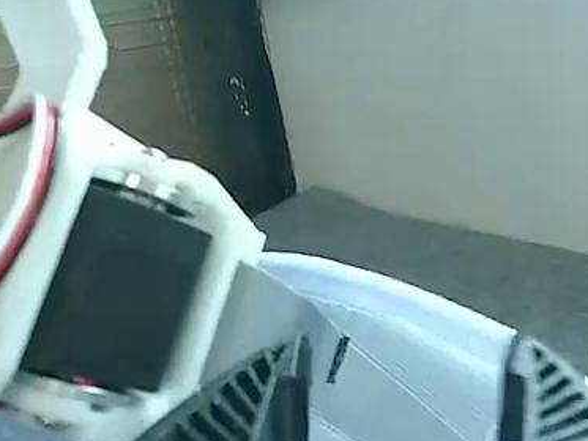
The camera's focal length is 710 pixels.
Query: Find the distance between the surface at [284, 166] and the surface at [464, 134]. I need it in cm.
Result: 26.2 cm.
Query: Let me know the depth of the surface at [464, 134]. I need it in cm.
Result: 57.5 cm.
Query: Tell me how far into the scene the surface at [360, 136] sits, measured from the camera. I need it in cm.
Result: 67.8 cm.
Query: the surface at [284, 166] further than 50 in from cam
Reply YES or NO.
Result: NO.
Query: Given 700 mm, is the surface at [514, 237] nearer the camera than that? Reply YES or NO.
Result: YES.
